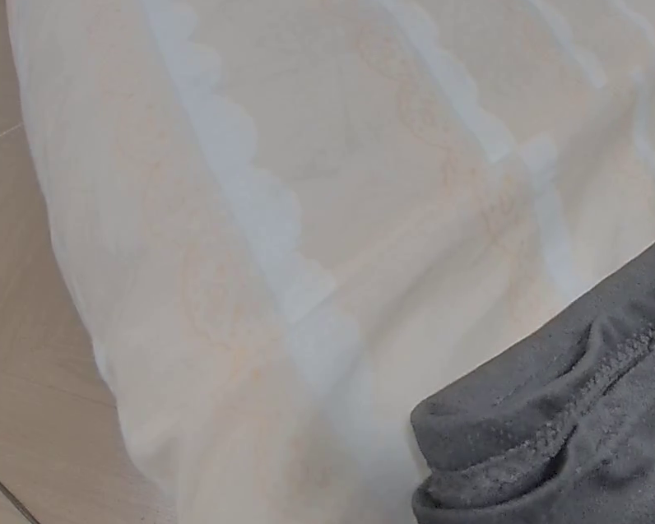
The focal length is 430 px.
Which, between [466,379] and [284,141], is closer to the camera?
[466,379]

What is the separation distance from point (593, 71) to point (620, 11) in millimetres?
83

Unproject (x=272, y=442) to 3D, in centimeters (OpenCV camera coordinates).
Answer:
(-1.3, 3.8, 9.0)

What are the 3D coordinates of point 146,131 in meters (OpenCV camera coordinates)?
(-0.051, -0.038, 0.126)

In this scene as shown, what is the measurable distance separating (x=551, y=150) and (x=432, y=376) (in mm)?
89

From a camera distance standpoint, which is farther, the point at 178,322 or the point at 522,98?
the point at 522,98

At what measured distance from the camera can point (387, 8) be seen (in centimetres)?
15.8

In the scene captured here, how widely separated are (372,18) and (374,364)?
125 mm

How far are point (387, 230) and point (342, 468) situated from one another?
59mm

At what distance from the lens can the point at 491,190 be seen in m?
0.121

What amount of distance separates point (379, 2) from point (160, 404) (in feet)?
0.500

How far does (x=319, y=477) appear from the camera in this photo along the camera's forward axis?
85 mm

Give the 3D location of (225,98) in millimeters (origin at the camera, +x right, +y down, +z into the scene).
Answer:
(-30, -47, 130)

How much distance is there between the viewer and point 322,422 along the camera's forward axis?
9.0 cm

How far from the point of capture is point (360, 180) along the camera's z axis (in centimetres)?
11.9

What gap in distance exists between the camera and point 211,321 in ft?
0.336

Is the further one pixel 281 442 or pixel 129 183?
pixel 129 183

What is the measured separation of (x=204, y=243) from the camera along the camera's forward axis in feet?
0.362

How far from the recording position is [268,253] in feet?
0.355

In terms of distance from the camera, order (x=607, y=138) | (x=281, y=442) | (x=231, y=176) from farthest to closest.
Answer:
(x=607, y=138) > (x=231, y=176) > (x=281, y=442)

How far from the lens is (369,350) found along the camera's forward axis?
0.315ft

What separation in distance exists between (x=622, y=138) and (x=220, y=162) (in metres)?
0.141

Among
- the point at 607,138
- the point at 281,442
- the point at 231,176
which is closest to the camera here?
the point at 281,442
